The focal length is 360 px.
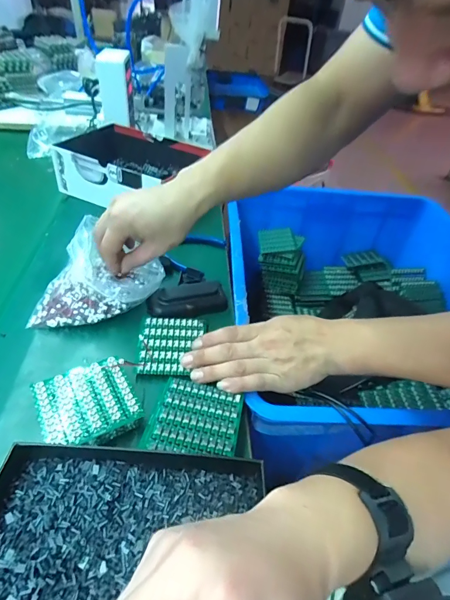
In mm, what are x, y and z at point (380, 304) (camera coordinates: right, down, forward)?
(308, 10, 705)

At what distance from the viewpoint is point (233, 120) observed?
1.851 metres

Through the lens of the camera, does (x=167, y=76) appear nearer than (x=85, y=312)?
No

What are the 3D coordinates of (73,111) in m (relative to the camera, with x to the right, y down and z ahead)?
(-0.390, -0.486, 0.915)

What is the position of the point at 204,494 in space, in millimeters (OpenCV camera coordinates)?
(-15, 142, 260)

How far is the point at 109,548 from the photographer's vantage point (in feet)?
0.781

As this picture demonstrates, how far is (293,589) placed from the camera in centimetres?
15.3

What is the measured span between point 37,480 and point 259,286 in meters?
0.761

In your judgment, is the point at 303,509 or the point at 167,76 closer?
the point at 303,509

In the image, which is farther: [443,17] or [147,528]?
[147,528]

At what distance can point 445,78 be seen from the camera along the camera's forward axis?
20.6 centimetres

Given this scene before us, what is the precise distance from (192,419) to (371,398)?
30.8 cm

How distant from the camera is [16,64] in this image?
1021 mm

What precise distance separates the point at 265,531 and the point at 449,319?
0.291 metres

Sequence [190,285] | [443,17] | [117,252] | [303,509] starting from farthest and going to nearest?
[190,285] → [117,252] → [303,509] → [443,17]

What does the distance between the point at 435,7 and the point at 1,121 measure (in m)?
1.160

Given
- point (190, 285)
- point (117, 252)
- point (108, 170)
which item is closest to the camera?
point (117, 252)

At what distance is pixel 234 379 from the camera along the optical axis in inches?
15.00

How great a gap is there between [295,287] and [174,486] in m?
0.645

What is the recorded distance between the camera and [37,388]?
0.350 metres

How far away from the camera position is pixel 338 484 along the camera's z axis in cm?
23.9

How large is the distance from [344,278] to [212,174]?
0.540m

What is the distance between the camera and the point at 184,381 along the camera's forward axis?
1.249 ft
